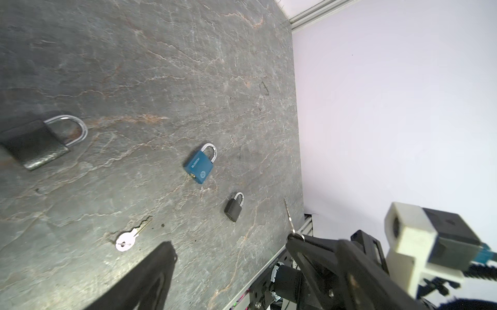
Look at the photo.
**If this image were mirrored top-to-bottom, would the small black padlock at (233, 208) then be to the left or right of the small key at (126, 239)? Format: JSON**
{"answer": "right"}

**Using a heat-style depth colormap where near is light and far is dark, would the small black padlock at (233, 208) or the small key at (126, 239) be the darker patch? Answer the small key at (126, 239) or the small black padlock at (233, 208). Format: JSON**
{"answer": "the small black padlock"}

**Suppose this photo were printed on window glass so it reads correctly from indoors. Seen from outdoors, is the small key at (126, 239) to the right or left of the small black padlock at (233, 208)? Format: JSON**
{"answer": "right"}

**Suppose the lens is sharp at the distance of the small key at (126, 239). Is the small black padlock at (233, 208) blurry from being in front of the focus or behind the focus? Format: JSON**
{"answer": "behind the focus"}

